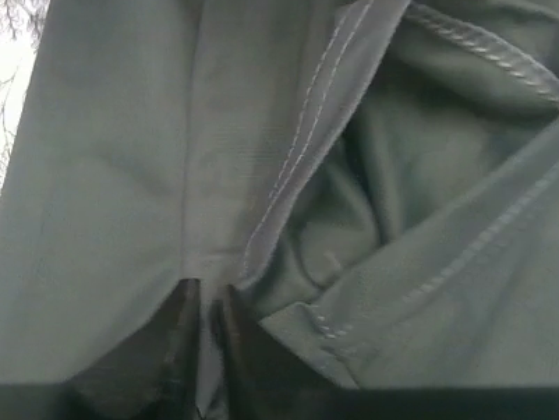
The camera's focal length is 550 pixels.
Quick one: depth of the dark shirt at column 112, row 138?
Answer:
19.3cm
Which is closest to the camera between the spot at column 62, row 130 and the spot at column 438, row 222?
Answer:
the spot at column 438, row 222
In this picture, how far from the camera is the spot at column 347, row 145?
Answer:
18.1cm
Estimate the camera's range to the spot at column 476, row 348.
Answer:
16.9cm
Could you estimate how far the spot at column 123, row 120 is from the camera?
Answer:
19.3cm
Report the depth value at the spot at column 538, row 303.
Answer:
17.0cm
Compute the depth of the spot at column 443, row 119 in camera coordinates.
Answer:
17.6cm
